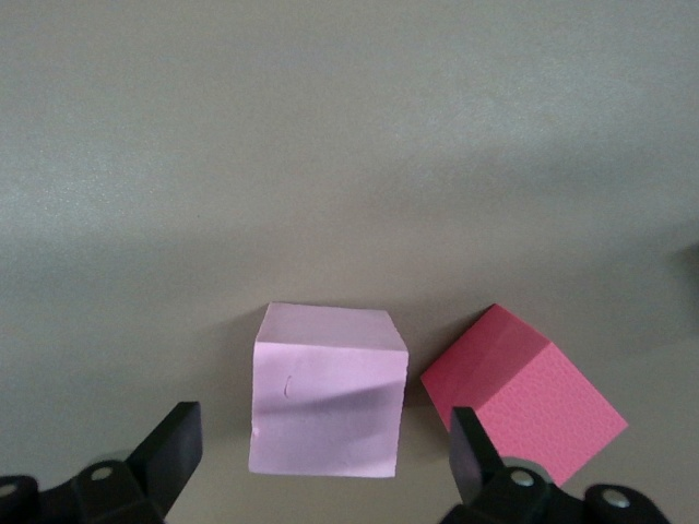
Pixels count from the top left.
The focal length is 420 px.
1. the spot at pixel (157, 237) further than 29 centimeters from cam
No.
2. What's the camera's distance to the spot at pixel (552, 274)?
About 23.5 centimeters.
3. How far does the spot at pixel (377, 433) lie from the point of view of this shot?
About 17.4 centimeters.
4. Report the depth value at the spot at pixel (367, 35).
About 20.2 centimeters.
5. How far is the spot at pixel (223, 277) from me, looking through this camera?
About 21.8 centimeters.
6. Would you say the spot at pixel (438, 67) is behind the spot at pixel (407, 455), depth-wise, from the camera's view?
No.
